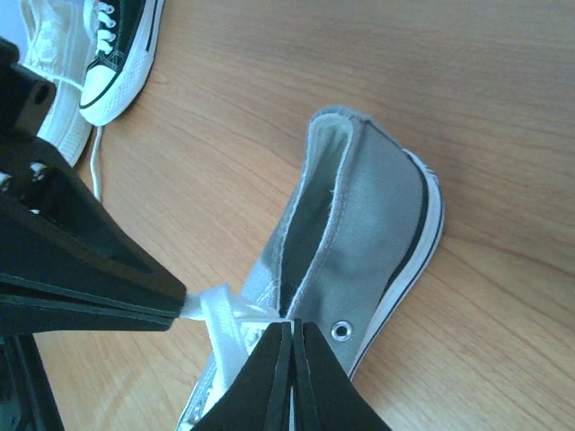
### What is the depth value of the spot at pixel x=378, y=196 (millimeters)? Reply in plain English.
The spot at pixel x=378, y=196 is at a depth of 135 mm.

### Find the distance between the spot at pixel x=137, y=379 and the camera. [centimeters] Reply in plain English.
The depth of the spot at pixel x=137, y=379 is 27.6 cm.

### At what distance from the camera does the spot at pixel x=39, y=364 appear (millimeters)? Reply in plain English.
The depth of the spot at pixel x=39, y=364 is 380 mm.

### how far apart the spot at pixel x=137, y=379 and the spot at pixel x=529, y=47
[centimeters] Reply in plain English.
The spot at pixel x=137, y=379 and the spot at pixel x=529, y=47 are 33.2 cm apart.

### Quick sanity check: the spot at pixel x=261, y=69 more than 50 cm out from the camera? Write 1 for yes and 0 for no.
0

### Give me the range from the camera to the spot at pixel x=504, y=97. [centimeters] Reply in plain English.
The camera sees the spot at pixel x=504, y=97 at a depth of 16.5 cm.

